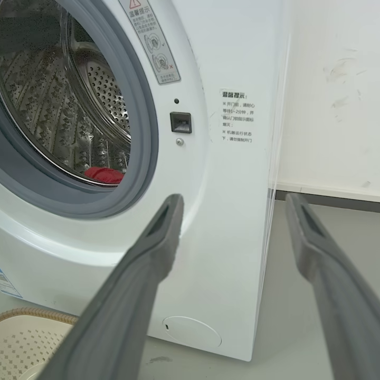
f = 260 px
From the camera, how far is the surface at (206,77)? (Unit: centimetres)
23.1 centimetres from the camera.
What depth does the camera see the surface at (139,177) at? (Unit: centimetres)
Roughly 34.5 centimetres.
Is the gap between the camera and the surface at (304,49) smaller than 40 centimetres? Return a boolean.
false
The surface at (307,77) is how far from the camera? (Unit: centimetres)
Its depth is about 71.3 centimetres.
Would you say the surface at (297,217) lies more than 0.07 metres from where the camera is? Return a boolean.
true
